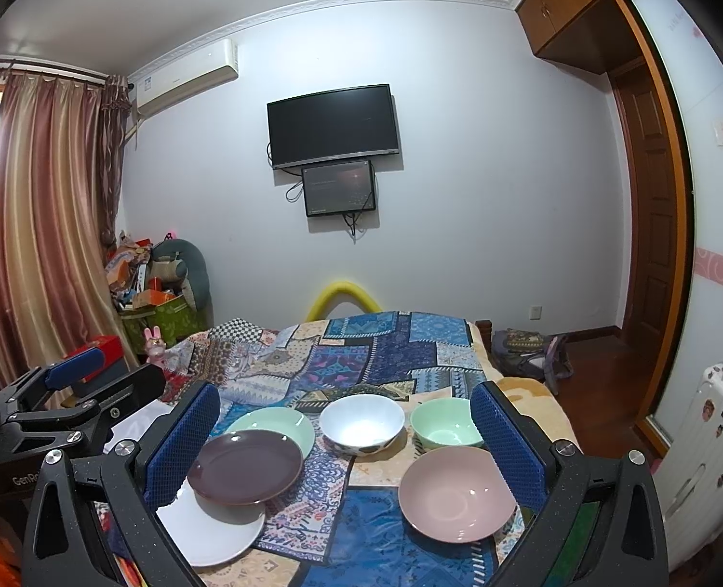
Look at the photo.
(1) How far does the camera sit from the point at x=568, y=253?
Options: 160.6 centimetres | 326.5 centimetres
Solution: 160.6 centimetres
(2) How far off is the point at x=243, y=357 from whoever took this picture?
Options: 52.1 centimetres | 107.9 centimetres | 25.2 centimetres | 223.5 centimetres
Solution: 107.9 centimetres
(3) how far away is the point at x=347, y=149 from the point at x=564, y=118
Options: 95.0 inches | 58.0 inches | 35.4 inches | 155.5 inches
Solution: 58.0 inches
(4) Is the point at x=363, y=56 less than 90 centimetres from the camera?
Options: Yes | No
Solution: No
